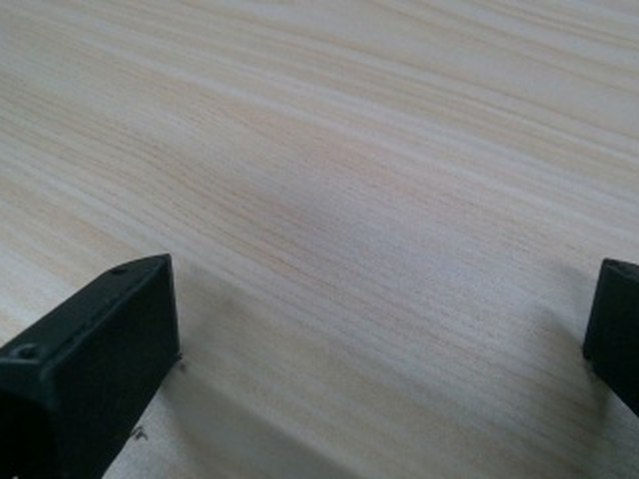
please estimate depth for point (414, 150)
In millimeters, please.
Roughly 125 mm.
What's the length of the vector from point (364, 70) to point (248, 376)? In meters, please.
Roughly 0.100 m.
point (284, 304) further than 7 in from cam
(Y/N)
N.
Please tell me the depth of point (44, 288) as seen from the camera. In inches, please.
Roughly 4.3 in.
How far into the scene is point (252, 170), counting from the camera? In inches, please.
Roughly 4.9 in.
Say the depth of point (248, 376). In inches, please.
Roughly 3.9 in.
